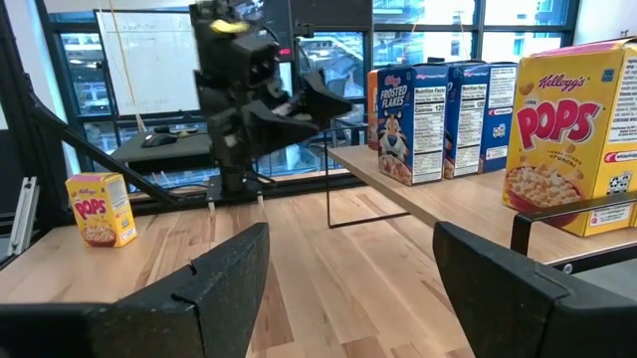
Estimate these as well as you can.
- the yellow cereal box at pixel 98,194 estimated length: 5.2 inches
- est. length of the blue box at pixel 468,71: 4.7 inches
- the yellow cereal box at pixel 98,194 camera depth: 20.6 inches
